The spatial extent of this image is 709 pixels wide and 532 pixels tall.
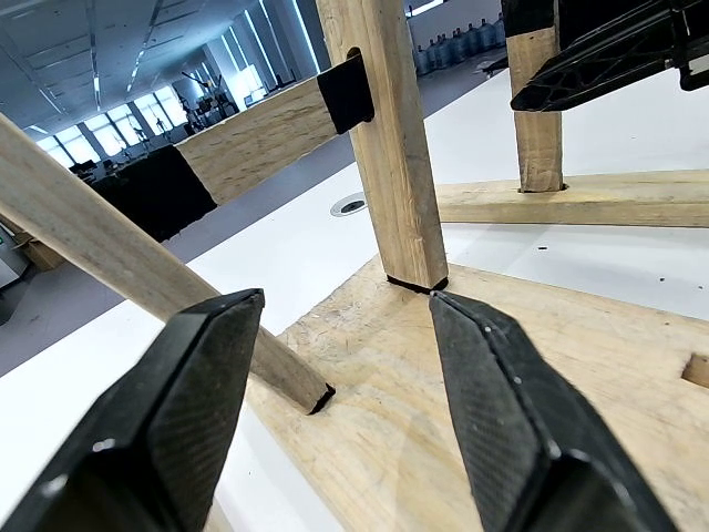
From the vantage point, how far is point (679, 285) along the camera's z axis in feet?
0.546

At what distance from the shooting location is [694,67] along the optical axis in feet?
0.472

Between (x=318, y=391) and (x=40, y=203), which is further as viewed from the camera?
(x=318, y=391)

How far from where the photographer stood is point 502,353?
6.3 cm

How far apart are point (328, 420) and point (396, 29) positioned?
0.551 feet

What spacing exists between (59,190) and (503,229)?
0.257m

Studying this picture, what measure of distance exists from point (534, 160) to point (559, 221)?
1.83 inches

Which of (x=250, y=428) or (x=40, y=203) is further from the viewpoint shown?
(x=250, y=428)

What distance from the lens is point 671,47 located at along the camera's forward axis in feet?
0.477

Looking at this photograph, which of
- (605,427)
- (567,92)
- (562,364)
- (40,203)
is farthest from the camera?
(567,92)

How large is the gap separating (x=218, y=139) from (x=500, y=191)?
225mm

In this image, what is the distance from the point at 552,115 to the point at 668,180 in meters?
0.080

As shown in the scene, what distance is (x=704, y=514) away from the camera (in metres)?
0.083

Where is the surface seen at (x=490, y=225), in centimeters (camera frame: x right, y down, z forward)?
(10.8, -4.6, 26.7)

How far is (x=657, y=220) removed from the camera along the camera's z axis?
0.200m

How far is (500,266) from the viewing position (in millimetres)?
227

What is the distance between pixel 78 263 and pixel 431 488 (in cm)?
12.8

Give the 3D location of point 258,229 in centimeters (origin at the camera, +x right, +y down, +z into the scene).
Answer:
(-12.9, -7.2, 45.1)

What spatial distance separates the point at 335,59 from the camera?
6.03 inches

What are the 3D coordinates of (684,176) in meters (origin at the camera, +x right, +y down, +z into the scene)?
(0.200, -0.065, 0.202)

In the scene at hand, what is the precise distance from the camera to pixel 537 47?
0.624 feet

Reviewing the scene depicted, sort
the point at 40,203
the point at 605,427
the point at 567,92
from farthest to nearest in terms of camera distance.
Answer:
the point at 567,92
the point at 40,203
the point at 605,427

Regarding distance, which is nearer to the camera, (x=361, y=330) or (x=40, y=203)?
(x=40, y=203)
